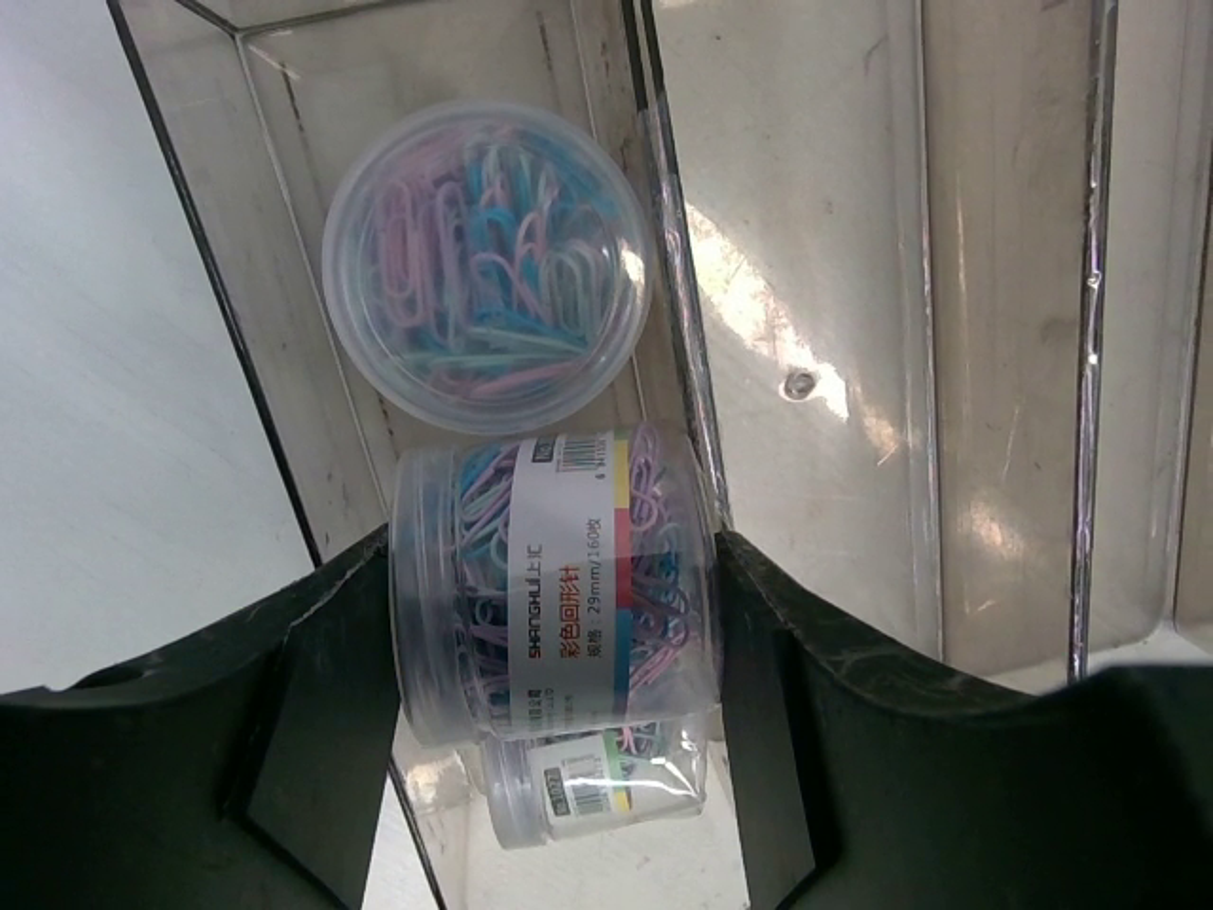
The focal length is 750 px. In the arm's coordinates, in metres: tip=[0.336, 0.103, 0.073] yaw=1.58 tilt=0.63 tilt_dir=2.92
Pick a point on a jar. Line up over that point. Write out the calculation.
Jar: at (554, 558)
Where the gripper would land: (565, 545)
Error right in the image ≈ -0.004 m
Error up in the image ≈ 0.008 m
Image right, in the arm's axes = (cos(yaw), sin(yaw)) = (cos(1.58), sin(1.58)) = (-0.009, 1.000)
Image up, in the arm's axes = (-sin(yaw), cos(yaw)) = (-1.000, -0.009)
Move = error right × image right + error up × image up = -0.004 × (-0.009, 1.000) + 0.008 × (-1.000, -0.009) = (-0.008, -0.004) m
Goal = tip + move = (0.336, 0.103) + (-0.008, -0.004) = (0.328, 0.099) m
Distance to move = √((-0.008)² + (-0.004)²) = 0.009 m
Lined up to begin with (within 0.02 m)? 0.009 < 0.02, so yes
